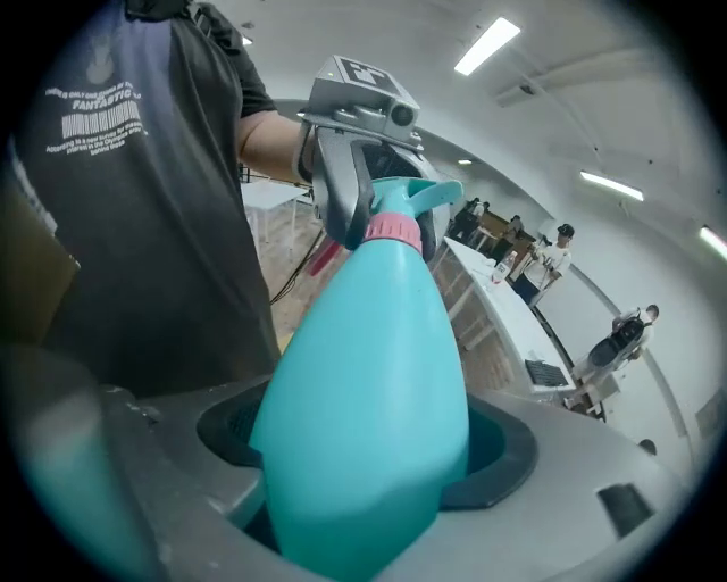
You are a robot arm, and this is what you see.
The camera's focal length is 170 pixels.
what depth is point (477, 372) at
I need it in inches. 60.2 in
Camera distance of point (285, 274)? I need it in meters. 1.801 m
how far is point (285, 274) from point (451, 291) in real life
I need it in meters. 2.413 m
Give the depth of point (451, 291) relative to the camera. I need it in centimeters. 257.4 cm
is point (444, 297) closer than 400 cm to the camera yes
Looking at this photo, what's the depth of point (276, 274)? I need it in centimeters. 175.7 cm
